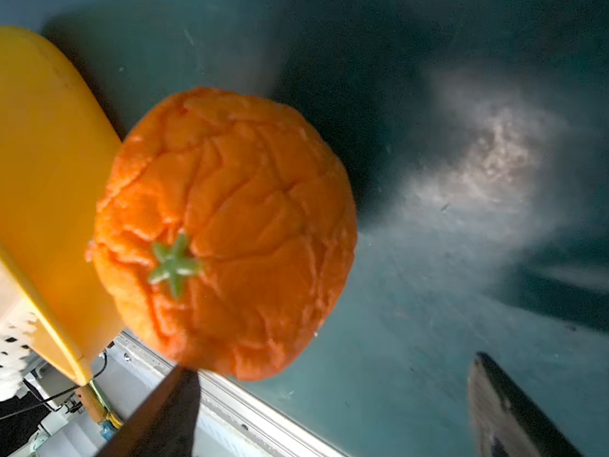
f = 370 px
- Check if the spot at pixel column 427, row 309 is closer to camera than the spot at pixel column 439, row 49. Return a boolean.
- False
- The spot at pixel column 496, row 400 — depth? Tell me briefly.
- 0.082 m.
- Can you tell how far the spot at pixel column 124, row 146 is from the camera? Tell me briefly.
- Looks like 0.090 m.
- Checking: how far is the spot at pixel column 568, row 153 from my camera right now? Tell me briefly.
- I'd say 0.076 m.
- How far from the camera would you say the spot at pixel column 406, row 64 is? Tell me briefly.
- Approximately 0.085 m.
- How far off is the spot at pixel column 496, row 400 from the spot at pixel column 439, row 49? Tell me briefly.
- About 0.073 m.
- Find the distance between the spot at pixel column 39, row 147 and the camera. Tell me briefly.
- I'd estimate 0.153 m.
